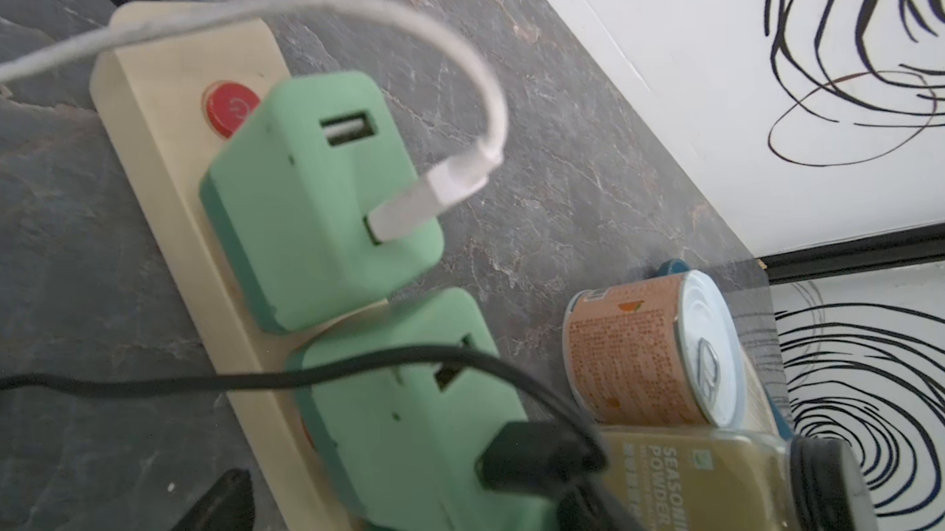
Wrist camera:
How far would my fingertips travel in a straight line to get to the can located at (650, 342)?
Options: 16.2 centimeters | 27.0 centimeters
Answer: 16.2 centimeters
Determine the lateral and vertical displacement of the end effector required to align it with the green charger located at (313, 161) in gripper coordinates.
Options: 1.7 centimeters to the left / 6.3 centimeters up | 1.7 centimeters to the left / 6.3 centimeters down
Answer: 1.7 centimeters to the left / 6.3 centimeters up
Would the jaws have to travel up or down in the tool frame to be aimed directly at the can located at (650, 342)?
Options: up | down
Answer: down
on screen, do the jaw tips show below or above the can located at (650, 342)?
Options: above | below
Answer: below
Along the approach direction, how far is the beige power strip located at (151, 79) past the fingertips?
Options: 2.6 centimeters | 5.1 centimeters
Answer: 5.1 centimeters
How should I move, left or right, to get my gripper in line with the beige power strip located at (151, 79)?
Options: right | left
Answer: left
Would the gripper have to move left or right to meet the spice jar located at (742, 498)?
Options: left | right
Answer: right
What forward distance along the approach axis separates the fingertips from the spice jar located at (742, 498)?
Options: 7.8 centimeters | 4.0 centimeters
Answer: 4.0 centimeters
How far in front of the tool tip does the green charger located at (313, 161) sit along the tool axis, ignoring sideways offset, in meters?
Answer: 0.015 meters.
